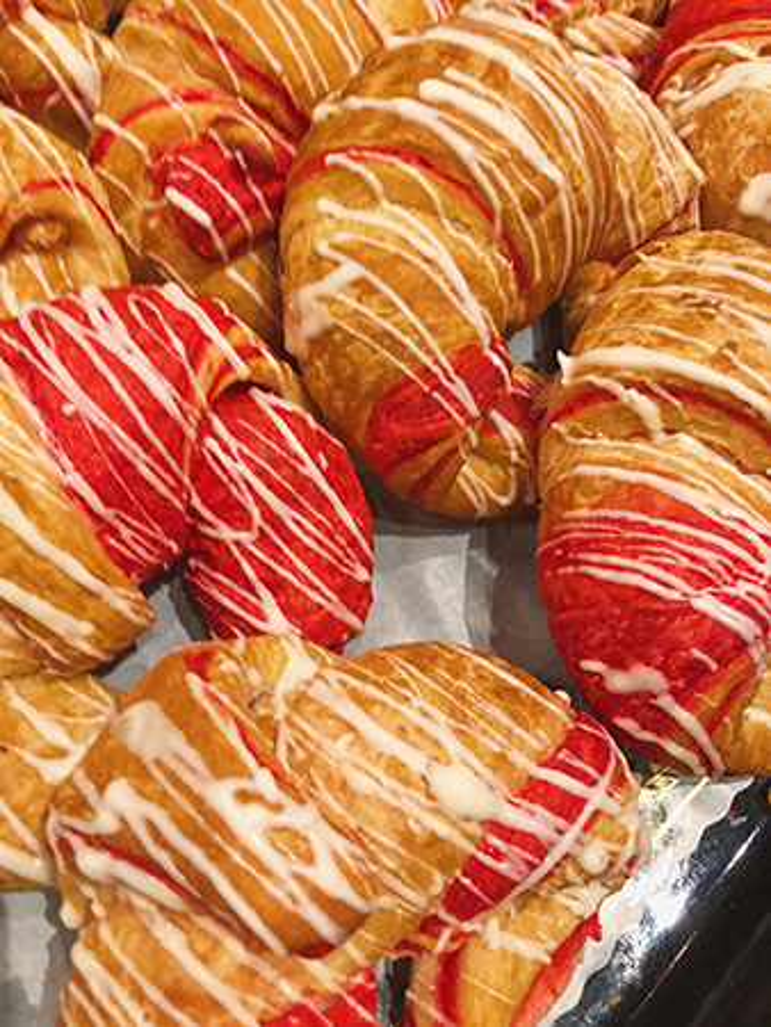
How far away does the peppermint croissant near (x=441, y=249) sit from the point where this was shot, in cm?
around 27.6 cm
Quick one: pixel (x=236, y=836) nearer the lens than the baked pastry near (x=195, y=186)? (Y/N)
Y
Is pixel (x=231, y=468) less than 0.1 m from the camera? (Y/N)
N
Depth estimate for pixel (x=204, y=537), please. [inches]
around 11.3 in
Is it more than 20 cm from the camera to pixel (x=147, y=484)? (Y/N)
Y
